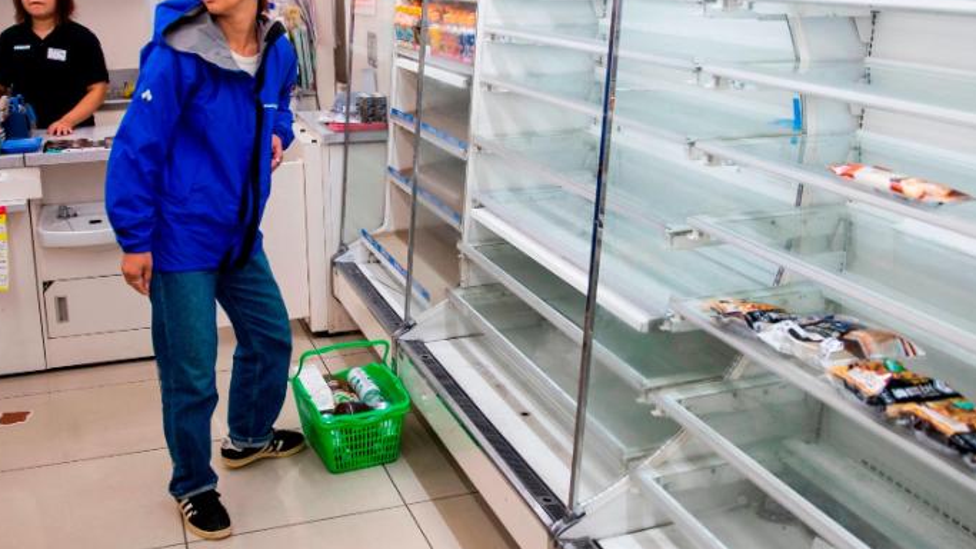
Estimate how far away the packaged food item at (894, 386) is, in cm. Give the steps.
Opposite edges: (828, 371), (962, 396)
Real size ~ 26.0 cm
Size in the image = sqrt((962 - 828)**2 + (396 - 371)**2) = 136 px
Focal length ~ 990 px
Depth = focal length * real size / size in the image = 990 * 26.0 / 136 = 189.3 cm
